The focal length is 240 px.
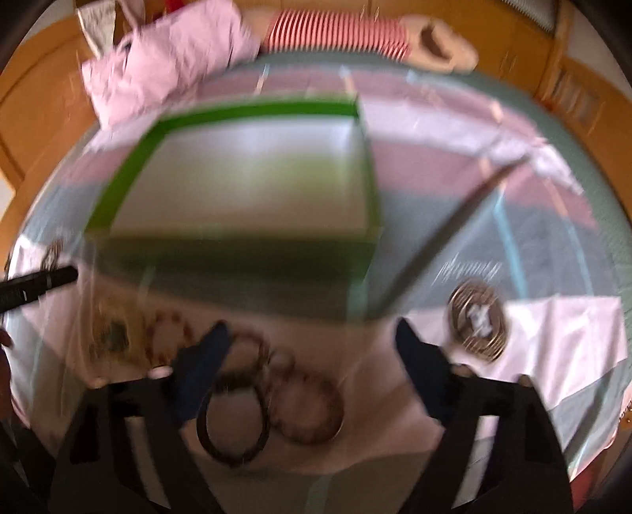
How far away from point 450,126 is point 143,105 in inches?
28.02

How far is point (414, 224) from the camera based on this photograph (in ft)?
0.785

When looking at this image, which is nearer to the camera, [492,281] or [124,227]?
[492,281]

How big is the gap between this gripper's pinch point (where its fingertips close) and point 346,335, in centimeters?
6.8

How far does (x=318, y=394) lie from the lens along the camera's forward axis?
164mm

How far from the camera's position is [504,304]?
19.0cm

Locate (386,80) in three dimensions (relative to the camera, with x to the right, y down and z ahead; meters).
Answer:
(0.179, -0.425, 0.451)

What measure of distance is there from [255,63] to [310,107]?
0.532 m

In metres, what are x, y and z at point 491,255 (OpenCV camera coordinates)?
(0.201, -0.003, 0.218)

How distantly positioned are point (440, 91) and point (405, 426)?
681 mm

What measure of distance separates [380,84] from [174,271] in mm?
553

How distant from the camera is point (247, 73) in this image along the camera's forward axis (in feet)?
1.646

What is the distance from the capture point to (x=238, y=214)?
0.818ft

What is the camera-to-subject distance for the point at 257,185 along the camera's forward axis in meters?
0.270

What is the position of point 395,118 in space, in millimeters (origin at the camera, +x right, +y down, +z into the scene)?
(146, -242, 354)

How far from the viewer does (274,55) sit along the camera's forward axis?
611 mm

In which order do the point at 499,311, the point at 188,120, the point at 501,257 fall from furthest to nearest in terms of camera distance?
the point at 188,120, the point at 501,257, the point at 499,311

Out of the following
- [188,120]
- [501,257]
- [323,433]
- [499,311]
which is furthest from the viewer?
[188,120]

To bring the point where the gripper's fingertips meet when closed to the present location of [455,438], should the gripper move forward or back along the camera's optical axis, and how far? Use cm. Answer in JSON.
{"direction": "back", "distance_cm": 8.7}

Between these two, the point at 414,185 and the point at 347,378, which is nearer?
the point at 347,378

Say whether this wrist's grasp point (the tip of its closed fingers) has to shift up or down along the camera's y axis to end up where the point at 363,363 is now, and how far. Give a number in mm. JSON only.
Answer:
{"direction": "down", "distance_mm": 46}

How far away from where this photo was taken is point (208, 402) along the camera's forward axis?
0.159 metres

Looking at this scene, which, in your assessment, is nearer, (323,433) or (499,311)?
(323,433)

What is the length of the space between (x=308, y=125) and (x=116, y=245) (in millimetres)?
259

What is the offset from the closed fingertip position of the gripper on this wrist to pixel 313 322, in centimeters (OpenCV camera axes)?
(0.0, 1.6, 6.4)

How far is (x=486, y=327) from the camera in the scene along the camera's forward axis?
0.590ft

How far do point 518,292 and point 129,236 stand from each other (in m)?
0.384
